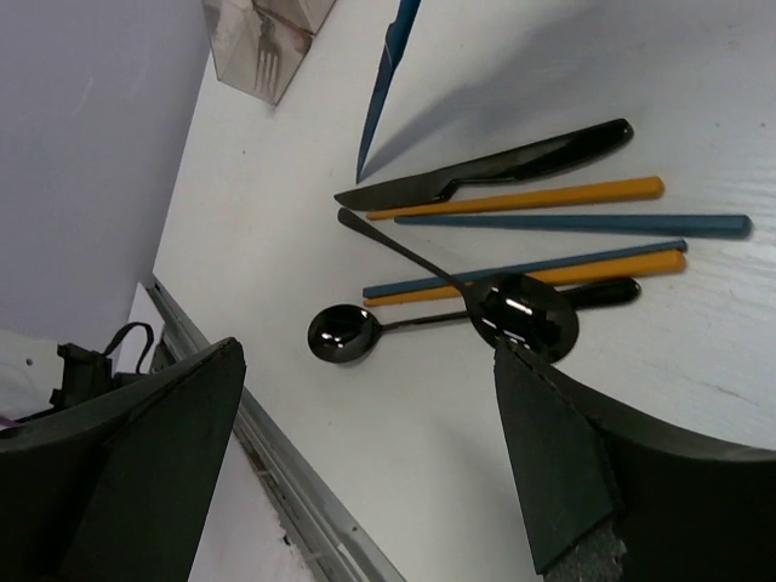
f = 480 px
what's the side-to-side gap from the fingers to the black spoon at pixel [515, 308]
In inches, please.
Right: 2.5 inches.
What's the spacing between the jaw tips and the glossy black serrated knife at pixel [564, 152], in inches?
Approx. 5.4 inches.
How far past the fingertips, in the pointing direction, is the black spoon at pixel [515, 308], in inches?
Approx. 2.1 inches.
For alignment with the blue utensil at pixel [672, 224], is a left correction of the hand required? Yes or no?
No.
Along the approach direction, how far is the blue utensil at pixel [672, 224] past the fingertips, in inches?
Approx. 2.1 inches.
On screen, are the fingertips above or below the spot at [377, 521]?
Above.
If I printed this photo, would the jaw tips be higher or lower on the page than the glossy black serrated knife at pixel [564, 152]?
Lower.
